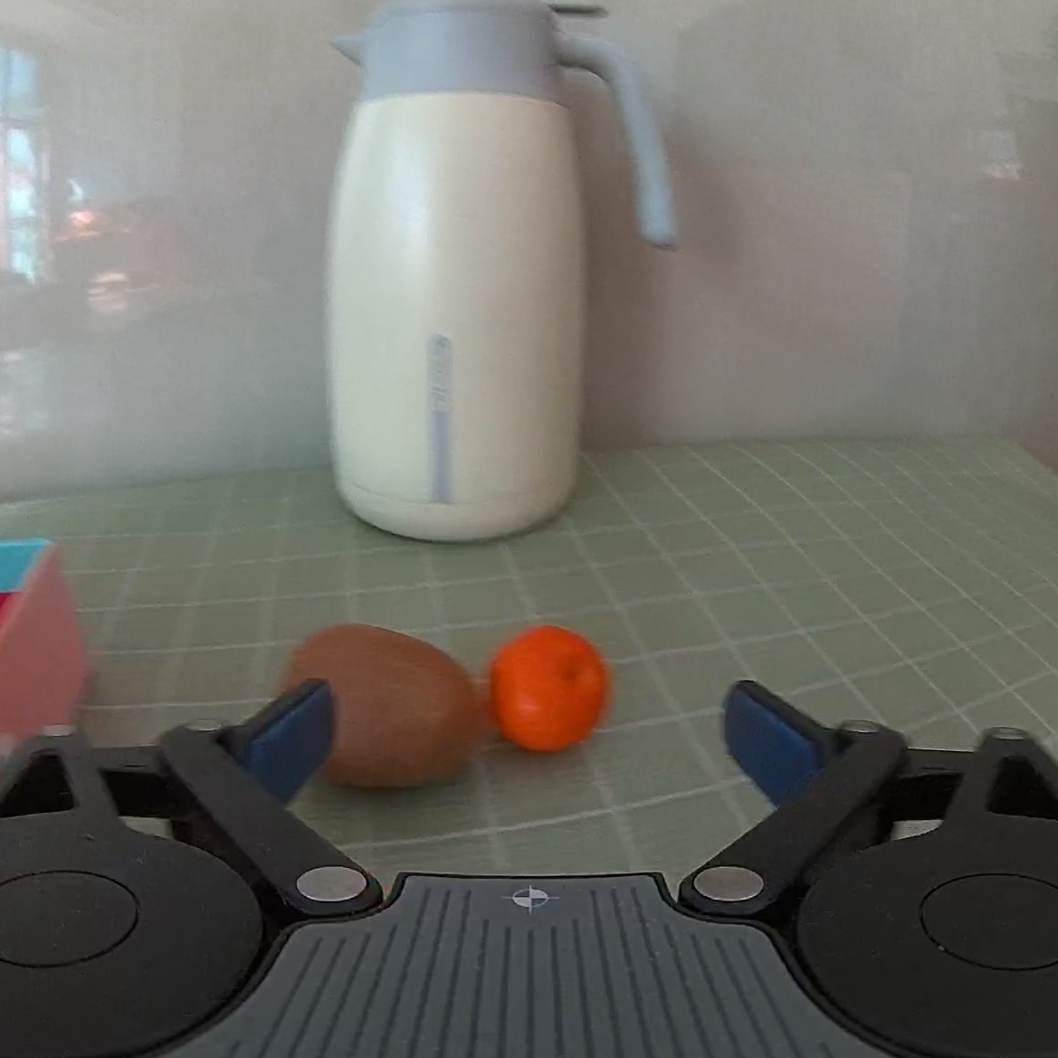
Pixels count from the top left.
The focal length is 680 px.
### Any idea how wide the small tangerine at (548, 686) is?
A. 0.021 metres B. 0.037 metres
B

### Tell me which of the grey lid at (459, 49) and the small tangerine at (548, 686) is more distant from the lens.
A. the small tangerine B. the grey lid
B

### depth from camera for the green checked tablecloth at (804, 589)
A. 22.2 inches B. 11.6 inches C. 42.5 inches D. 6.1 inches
B

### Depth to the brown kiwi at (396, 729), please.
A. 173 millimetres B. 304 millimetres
A

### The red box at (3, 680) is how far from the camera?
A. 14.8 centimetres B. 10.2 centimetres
A

